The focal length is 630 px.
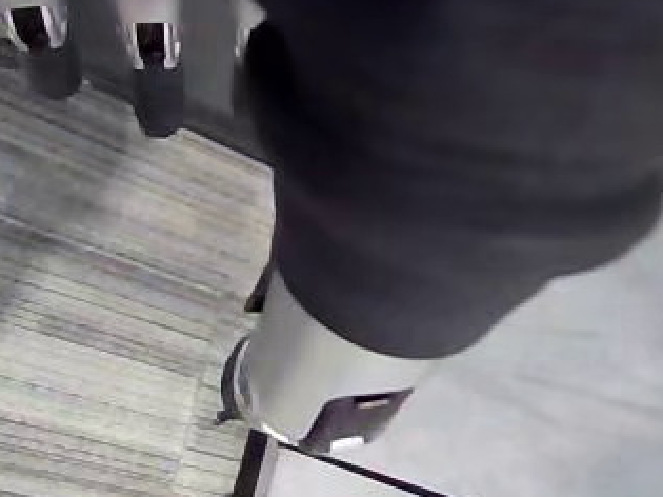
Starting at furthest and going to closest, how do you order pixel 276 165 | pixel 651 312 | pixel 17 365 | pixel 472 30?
pixel 17 365 > pixel 651 312 > pixel 276 165 > pixel 472 30

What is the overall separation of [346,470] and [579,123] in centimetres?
59.2

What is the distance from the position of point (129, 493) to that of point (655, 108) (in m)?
0.666

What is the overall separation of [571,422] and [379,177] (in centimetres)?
40.9

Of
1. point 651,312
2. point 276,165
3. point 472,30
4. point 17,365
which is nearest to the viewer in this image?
point 472,30

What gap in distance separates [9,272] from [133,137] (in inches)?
7.32

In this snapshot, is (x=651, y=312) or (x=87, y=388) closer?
(x=651, y=312)

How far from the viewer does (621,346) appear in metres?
0.436

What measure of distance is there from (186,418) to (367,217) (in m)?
0.630

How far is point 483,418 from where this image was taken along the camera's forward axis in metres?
0.500

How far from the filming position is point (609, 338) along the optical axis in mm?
444

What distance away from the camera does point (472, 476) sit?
48.9 centimetres

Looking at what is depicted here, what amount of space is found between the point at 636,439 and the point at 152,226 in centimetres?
45.7

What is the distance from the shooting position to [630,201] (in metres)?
0.091

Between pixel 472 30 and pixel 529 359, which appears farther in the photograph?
pixel 529 359

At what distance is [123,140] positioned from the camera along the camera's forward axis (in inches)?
25.17

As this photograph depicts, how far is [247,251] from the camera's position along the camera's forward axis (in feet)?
2.335

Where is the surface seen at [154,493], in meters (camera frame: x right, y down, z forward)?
(-0.183, 0.251, 0.649)

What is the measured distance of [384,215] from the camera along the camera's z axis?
0.284 ft

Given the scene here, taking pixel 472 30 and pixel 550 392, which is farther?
pixel 550 392

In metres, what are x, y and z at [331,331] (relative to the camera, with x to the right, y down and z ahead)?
(0.000, 0.014, 0.113)

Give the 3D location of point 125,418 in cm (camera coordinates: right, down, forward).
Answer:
(-21.1, 17.3, 63.6)

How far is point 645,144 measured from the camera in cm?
7.8
